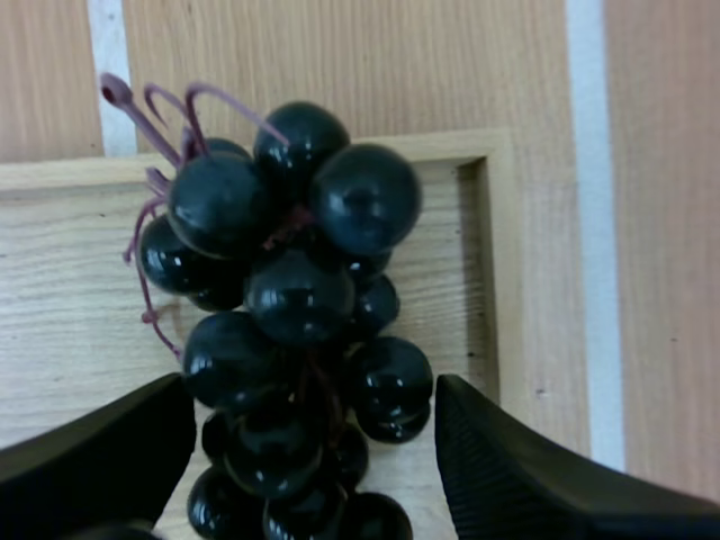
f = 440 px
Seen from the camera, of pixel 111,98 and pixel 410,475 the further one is pixel 410,475.
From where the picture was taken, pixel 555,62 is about 15 cm away.
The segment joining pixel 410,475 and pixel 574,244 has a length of 10 cm.
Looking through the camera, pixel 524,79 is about 15 cm away.
